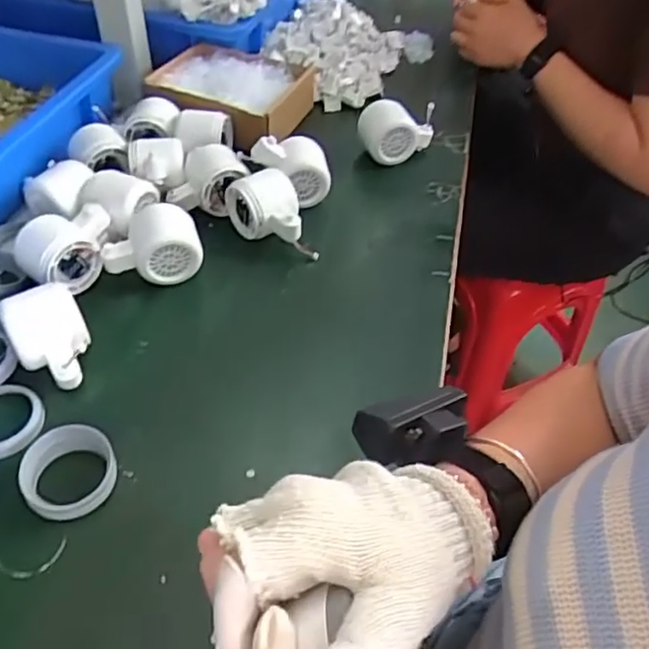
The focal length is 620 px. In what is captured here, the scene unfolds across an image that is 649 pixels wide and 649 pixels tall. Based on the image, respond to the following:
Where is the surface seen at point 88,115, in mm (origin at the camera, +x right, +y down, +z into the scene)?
(-255, -225, 663)

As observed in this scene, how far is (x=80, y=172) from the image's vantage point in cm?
59.9

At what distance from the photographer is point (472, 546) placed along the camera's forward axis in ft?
0.961

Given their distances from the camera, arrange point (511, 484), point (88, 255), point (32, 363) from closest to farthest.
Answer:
1. point (511, 484)
2. point (32, 363)
3. point (88, 255)

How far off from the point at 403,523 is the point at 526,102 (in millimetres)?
773

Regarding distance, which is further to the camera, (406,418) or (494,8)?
(494,8)

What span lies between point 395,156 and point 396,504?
0.522 metres

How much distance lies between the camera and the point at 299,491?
28.0cm

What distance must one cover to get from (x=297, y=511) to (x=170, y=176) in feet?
1.428

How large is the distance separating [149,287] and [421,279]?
10.25 inches

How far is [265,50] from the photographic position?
85.3 centimetres

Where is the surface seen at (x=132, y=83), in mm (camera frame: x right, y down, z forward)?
(-235, -296, 753)

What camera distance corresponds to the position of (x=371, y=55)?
3.111 ft

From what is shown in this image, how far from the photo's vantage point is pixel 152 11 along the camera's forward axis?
804 millimetres

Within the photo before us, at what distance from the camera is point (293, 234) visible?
58.3 cm

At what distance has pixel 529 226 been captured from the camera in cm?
95.4

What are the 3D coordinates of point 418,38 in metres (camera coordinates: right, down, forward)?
(0.159, -0.485, 1.042)

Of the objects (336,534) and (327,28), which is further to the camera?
(327,28)

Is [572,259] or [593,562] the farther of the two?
[572,259]

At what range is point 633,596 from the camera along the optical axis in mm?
242

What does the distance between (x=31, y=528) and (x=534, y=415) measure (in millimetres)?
332

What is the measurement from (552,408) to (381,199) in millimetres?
369

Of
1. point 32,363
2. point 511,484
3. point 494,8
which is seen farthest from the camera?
point 494,8
